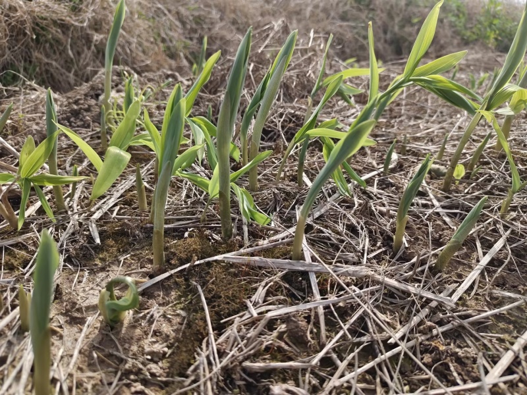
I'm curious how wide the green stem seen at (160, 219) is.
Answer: Roughly 1.0 cm
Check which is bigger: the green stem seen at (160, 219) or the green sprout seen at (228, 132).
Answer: The green sprout
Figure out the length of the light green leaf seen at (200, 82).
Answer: Roughly 7.4 cm
